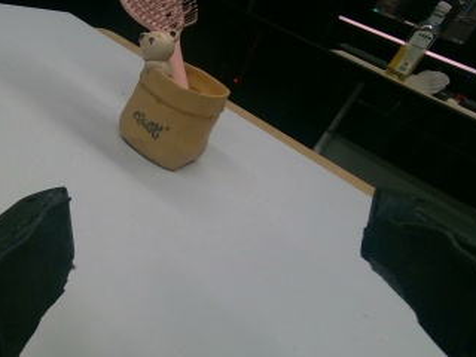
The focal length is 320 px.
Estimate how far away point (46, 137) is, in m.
0.27
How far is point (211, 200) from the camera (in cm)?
28.0
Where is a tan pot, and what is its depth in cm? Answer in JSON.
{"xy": [168, 116], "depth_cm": 26.6}
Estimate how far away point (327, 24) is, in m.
1.46
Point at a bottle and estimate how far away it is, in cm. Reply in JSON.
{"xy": [400, 67], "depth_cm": 111.3}
